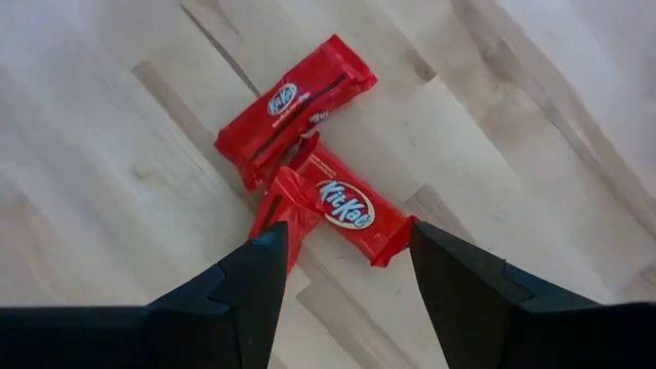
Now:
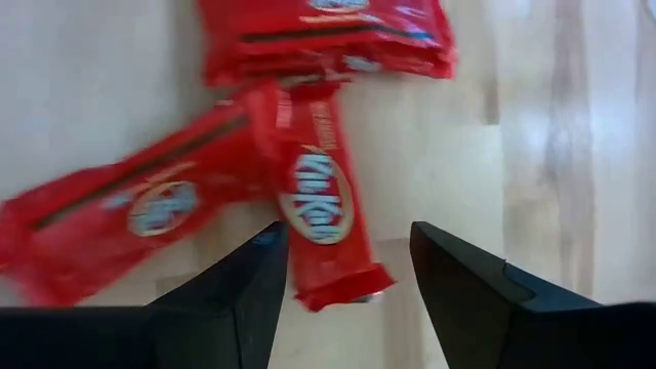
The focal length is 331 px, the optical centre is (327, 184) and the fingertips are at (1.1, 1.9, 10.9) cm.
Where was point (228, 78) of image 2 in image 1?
[259, 181]
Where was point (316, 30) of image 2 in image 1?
[282, 125]
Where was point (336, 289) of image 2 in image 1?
[390, 247]
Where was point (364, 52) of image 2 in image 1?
[315, 115]
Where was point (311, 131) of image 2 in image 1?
[318, 171]
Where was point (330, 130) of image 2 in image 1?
[327, 167]
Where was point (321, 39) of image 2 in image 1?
[289, 127]
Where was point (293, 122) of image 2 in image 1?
[304, 175]
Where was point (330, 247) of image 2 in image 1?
[371, 226]
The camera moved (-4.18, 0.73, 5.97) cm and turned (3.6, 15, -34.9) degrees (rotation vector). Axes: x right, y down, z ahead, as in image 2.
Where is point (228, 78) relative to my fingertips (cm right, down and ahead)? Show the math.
Same point in image 1: (259, 181)
Lens distortion: small
Corrected for the turn = (259, 181) rotated by (-3.6, -15, 34.9) degrees = (177, 132)
Parallax in y = 132 - 78 = 54 px
Pixels from centre = 132 - 184 = -52 px
Depth = (focal length × move down - pixels from centre × move ahead) / parallax = (331 × 0.73 - (-52) × 5.97) / 54 = (241.63 - (-310.44)) / 54 = 552.07 / 54 = 10.2 cm
Right of the camera = (x - centre x) × depth / focal length = (228 - 327) × 10.2 / 331 = -3.1 cm
Down from the camera = (y - centre y) × depth / focal length = (78 - 184) × 10.2 / 331 = -3.3 cm
From the fingertips = (right, down, depth) - fingertips = (-3.1, -3.3, 10.2) - (1.1, 1.9, 10.9) = (-4.2, -5.2, -0.7) cm
Would closing now pinch that exact spot? no
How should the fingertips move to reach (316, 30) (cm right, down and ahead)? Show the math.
Same point in image 1: (282, 125)
Lens distortion: small
Corrected for the turn = (282, 125) rotated by (-3.6, -15, 34.9) degrees = (234, 100)
Parallax in x = 234 - 316 = -82 px
Pixels from centre = 234 - 327 = -93 px
Depth = (focal length × move right - pixels from centre × move ahead) / parallax = (331 × (-4.18) - (-93) × 5.97) / (-82) = (-1383.58 - (-555.21)) / (-82) = -828.37 / (-82) = 10.1 cm
Right of the camera = (x - centre x) × depth / focal length = (316 - 327) × 10.1 / 331 = -0.3 cm
Down from the camera = (y - centre y) × depth / focal length = (30 - 184) × 10.1 / 331 = -4.7 cm
From the fingertips = (right, down, depth) - fingertips = (-0.3, -4.7, 10.1) - (1.1, 1.9, 10.9) = (-1.4, -6.6, -0.8) cm
Would closing now pinch that exact spot? no
